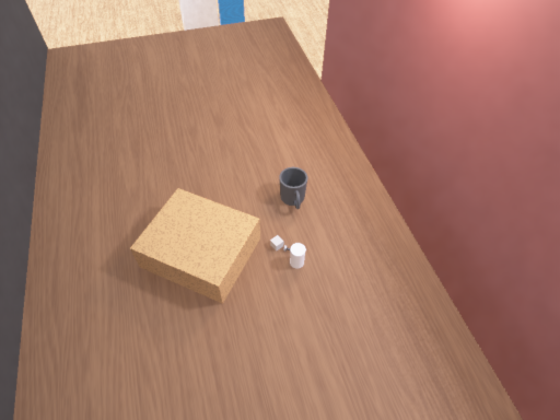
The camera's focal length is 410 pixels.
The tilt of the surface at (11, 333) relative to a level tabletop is 90°.
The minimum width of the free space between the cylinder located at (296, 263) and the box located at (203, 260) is 9.2 centimetres.
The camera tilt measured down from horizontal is 52°.
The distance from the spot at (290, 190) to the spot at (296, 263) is 19.1 centimetres.
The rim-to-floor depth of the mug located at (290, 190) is 7.3 centimetres.
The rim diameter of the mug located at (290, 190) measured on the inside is 6.4 centimetres.
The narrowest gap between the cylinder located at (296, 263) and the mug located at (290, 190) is 11.9 centimetres.
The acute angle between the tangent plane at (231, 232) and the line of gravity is 90°.
